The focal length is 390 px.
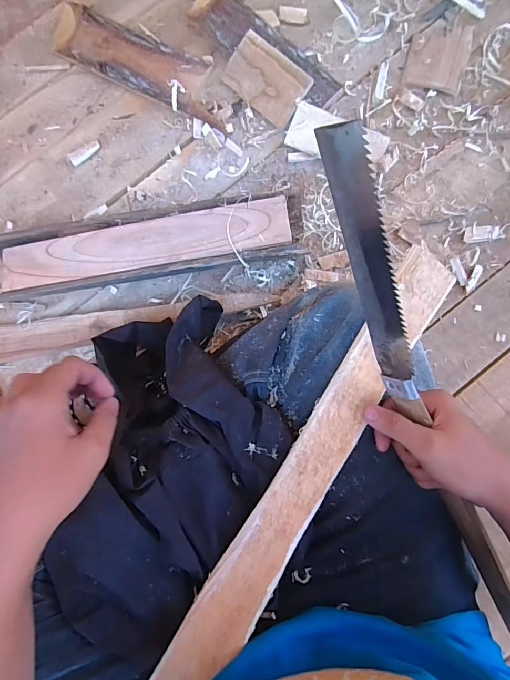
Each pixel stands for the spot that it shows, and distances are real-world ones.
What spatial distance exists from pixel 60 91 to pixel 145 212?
10.66 inches

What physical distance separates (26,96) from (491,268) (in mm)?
739

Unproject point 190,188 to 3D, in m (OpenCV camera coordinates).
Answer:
(-0.095, -0.224, 0.571)

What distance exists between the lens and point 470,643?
1.178ft

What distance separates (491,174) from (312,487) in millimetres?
521

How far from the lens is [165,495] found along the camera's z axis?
0.348 m

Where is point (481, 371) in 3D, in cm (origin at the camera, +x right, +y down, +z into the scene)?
(31.2, 4.3, 53.2)

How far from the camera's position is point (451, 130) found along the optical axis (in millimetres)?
566

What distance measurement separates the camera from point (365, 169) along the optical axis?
0.697ft

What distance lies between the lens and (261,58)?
1.807ft

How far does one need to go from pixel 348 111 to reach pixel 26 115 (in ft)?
1.604

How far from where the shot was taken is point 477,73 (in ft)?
1.875

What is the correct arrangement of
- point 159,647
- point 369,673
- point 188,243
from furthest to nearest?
point 188,243, point 159,647, point 369,673

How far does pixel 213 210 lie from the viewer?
1.646ft

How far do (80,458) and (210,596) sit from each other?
0.554 feet

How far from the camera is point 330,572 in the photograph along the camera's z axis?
0.351m

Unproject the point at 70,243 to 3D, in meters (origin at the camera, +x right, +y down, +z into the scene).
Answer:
(-0.245, -0.128, 0.513)

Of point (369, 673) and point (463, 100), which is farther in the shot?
point (463, 100)

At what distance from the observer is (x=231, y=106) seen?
57.8 cm

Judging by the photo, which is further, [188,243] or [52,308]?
[52,308]

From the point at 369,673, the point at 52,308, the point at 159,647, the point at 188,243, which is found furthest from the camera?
the point at 52,308

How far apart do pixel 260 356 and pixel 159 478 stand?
5.80 inches
